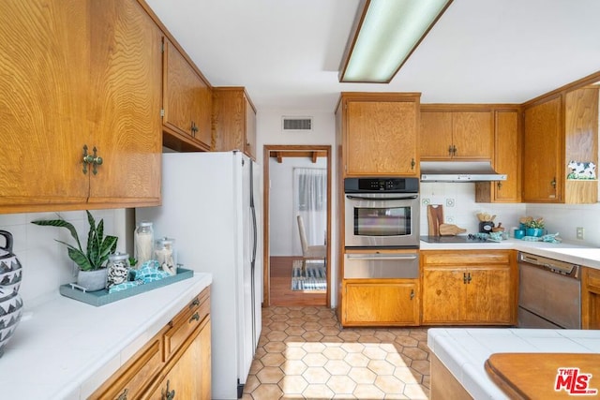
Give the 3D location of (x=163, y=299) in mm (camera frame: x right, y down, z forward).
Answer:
(-631, 459, 1273)

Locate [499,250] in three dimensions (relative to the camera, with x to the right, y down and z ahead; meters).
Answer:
(1.98, 0.50, 2.74)

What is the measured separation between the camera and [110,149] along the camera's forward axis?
3.96ft

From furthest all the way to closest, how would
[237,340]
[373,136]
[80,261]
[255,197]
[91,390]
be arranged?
[373,136] > [255,197] > [237,340] > [80,261] > [91,390]

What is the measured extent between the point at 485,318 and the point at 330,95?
2.73 metres

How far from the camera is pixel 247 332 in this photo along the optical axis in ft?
6.46

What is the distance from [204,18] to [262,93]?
3.84ft

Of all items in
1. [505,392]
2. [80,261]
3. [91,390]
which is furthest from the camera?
[80,261]

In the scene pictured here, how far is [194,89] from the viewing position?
84.4 inches

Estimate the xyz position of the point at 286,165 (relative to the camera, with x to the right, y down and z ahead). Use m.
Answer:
(-0.31, -0.79, 6.30)

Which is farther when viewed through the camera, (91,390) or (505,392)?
(91,390)

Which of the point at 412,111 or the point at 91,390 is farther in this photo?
the point at 412,111

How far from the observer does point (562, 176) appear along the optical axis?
2568 millimetres

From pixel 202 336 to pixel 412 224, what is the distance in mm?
2119

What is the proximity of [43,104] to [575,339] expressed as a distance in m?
1.87

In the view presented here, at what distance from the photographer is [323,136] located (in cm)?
336

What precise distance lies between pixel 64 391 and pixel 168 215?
1.22 meters

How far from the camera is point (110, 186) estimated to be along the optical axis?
3.98 ft

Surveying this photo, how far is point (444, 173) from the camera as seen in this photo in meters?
2.86

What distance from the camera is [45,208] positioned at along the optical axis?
90 cm

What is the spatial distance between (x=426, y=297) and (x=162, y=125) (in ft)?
9.06

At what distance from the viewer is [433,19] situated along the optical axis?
143 centimetres

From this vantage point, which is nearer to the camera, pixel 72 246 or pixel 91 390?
pixel 91 390
